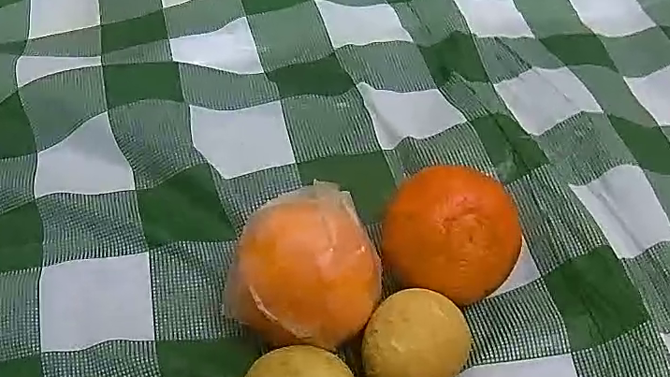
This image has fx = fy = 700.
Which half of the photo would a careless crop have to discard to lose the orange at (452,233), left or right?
right
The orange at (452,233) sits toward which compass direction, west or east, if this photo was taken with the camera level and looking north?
east
